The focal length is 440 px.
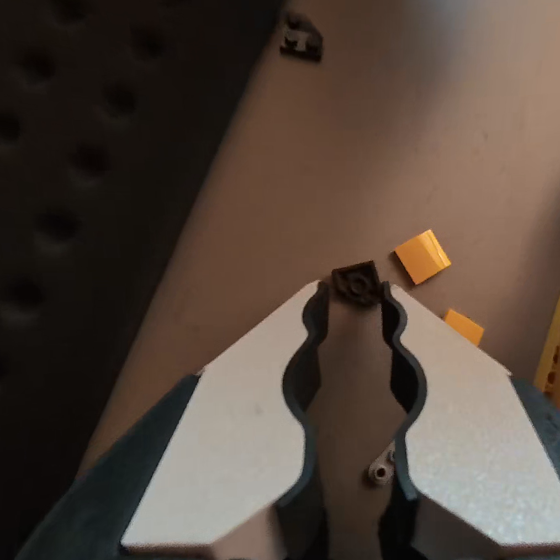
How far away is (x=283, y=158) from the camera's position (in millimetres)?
176

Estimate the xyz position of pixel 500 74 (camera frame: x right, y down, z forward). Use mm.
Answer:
(98, -89, 192)

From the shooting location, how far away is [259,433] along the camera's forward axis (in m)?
0.080

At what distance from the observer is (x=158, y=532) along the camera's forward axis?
6.5 cm

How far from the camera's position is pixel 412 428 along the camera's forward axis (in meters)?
0.076

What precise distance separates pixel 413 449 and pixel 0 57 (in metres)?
0.159

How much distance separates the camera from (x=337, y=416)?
151 mm

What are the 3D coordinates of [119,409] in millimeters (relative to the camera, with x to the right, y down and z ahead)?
(-49, 43, 149)

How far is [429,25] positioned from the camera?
0.196m

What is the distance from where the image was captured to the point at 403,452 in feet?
0.234

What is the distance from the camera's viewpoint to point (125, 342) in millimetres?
149

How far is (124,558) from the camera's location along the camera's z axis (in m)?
0.062

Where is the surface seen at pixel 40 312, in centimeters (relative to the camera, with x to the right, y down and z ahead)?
(-6.4, 1.1, 13.7)
